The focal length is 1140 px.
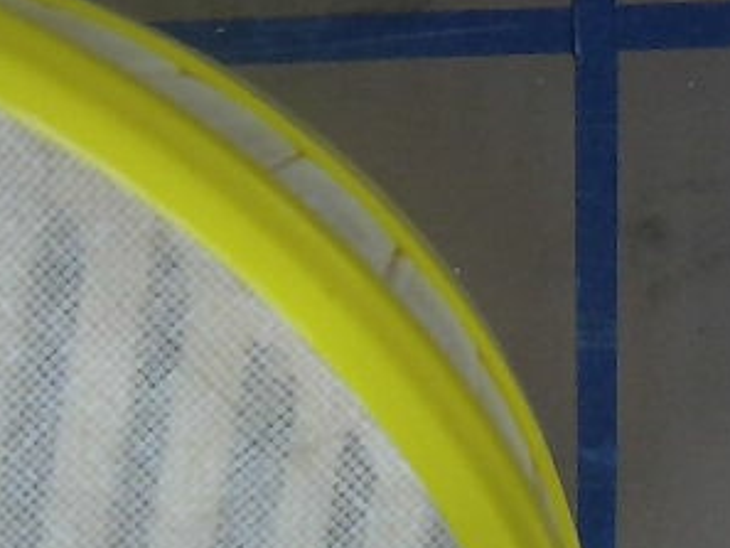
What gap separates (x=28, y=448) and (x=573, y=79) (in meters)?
0.16

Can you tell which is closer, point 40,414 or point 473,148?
point 40,414

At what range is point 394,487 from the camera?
0.14 metres

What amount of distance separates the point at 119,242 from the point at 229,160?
4.0 cm

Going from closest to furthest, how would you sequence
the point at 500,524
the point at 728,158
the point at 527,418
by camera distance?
1. the point at 500,524
2. the point at 527,418
3. the point at 728,158

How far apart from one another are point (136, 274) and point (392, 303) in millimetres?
46

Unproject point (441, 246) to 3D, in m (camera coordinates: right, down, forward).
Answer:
(0.018, -0.006, 0.271)

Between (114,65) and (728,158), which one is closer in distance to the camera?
(114,65)

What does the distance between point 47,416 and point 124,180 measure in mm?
54

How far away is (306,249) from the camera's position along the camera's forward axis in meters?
0.11

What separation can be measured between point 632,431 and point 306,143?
175 millimetres

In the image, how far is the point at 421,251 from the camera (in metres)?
0.13

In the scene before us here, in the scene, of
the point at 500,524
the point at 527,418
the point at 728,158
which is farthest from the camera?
the point at 728,158

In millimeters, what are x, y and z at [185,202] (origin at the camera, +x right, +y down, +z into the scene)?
(-16, -6, 107)

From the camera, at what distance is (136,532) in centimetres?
15.3

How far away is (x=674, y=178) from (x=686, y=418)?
0.06 m

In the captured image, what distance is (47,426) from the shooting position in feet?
0.50

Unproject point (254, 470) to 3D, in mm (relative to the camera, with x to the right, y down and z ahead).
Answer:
(-14, 26, 149)

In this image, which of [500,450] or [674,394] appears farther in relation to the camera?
[674,394]

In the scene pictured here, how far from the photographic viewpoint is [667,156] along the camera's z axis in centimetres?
26.2

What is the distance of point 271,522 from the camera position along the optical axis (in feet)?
0.49

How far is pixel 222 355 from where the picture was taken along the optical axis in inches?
5.76

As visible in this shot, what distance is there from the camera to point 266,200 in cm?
10.9
